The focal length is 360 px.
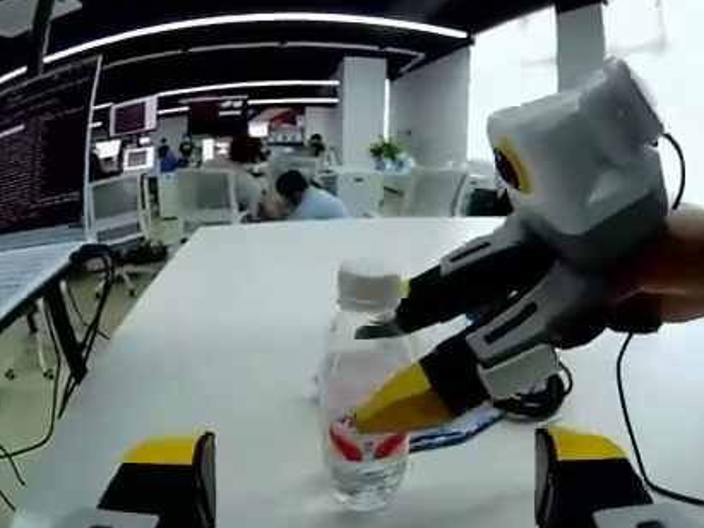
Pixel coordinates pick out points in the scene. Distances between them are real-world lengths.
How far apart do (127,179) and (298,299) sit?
2.488 m

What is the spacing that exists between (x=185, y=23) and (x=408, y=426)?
4626 mm

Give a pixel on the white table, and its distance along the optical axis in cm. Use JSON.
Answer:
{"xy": [209, 323], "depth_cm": 49.2}

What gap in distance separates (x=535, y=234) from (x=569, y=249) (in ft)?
0.140

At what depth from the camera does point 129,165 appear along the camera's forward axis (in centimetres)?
292.7

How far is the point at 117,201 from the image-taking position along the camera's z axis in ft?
7.576

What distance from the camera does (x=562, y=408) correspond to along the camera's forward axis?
12.18 inches

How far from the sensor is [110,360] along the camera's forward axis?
0.382m

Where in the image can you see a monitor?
[26,155]

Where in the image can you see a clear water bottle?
[365,391]

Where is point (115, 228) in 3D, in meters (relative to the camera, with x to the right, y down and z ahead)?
(-1.807, -0.289, 2.342)

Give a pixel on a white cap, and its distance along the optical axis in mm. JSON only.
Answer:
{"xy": [369, 283], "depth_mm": 174}

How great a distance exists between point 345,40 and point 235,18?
74.88 inches

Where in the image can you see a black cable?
[638,443]

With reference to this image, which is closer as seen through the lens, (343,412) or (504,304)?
(504,304)

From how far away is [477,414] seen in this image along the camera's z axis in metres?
0.307

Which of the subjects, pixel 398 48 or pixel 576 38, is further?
pixel 398 48

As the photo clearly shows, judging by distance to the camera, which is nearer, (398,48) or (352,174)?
(352,174)

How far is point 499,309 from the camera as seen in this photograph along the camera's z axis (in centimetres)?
15.7

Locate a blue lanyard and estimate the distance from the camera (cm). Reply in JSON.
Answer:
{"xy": [458, 431], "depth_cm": 28.9}

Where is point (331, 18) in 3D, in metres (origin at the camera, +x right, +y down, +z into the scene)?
(-0.256, -2.843, 3.493)

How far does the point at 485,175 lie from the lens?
340.2 centimetres

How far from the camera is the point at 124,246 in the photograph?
2.425 meters
